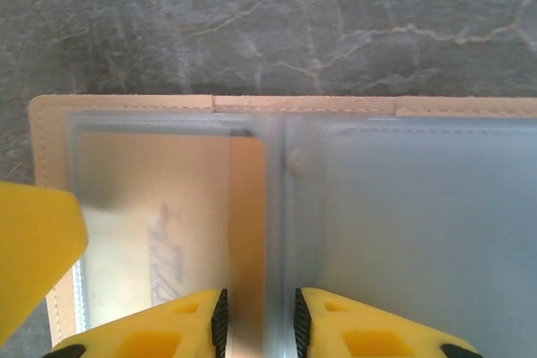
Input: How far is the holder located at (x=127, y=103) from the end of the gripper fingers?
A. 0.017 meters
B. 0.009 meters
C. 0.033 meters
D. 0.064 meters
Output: D.
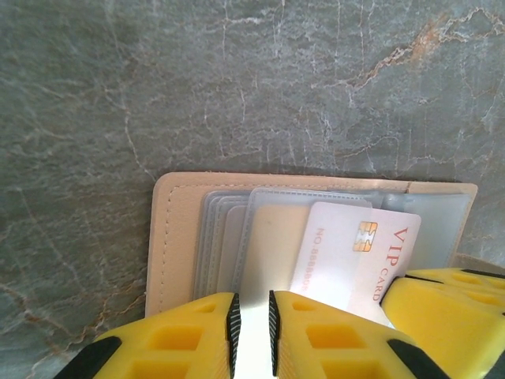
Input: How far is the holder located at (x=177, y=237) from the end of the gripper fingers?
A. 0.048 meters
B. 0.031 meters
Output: B.
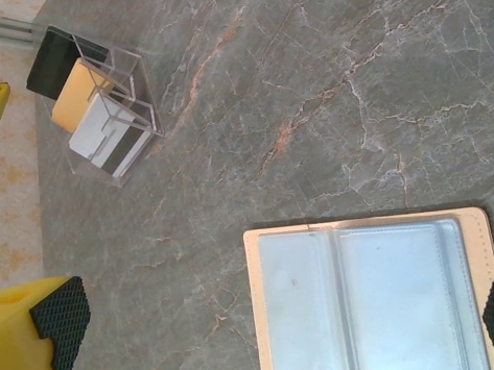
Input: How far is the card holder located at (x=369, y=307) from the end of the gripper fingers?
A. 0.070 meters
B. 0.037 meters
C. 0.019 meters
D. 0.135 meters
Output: D.
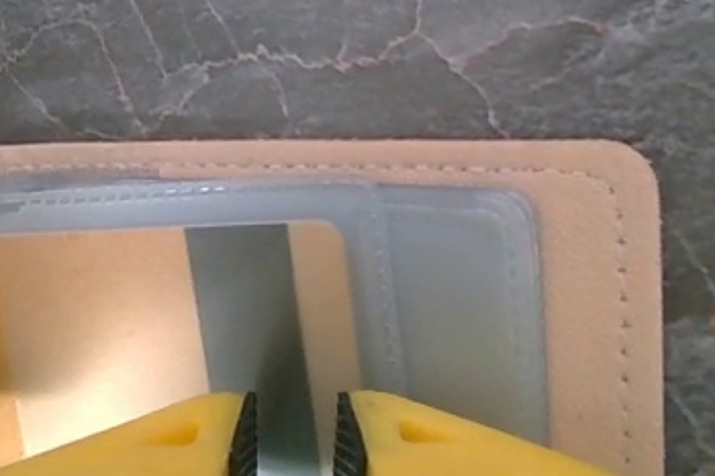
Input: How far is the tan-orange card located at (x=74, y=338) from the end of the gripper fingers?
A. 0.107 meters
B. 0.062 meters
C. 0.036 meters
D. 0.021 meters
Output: C.
